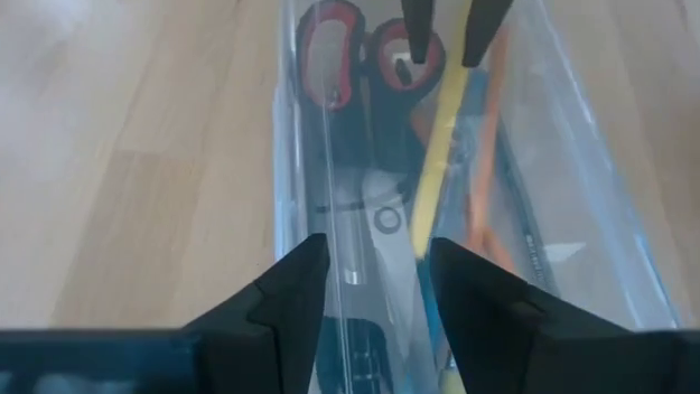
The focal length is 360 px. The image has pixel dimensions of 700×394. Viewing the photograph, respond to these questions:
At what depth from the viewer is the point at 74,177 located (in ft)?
0.557

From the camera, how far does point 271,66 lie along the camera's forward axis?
0.197 m

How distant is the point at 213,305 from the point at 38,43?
177 mm

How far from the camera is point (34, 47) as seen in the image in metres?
0.195

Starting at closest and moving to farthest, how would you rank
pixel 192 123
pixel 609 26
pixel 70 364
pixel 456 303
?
1. pixel 70 364
2. pixel 456 303
3. pixel 192 123
4. pixel 609 26

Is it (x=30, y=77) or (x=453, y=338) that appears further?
(x=30, y=77)

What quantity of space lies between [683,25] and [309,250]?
0.276 m

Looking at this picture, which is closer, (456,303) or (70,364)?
(70,364)

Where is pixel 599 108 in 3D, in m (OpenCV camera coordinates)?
(0.134, -0.048, 0.194)

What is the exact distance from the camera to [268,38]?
0.204 m

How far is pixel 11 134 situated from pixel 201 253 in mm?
116

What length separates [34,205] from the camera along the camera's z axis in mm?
164

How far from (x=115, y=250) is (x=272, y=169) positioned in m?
0.077

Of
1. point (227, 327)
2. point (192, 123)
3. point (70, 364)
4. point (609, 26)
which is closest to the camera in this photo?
point (70, 364)

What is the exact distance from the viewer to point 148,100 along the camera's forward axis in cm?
18.7

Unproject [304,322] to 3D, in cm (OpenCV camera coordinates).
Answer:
(-1.0, 2.7, 7.7)

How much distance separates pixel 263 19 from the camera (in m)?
0.209

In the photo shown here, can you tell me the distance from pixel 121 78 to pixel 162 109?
0.031 m

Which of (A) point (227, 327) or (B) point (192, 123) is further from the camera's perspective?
(B) point (192, 123)

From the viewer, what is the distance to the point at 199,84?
0.192 meters

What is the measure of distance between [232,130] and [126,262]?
77 millimetres

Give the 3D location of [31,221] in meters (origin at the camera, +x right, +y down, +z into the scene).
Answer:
(-0.143, 0.011, 0.161)

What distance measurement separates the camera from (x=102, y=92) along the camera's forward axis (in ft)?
0.615
